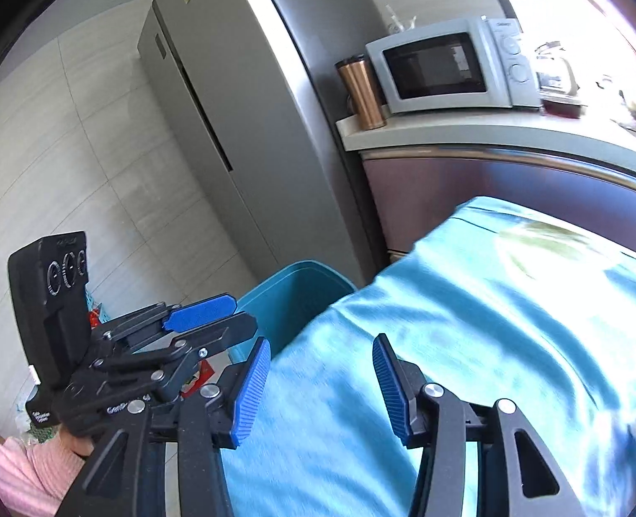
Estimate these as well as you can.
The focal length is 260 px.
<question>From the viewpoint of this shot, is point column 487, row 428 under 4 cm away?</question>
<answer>No</answer>
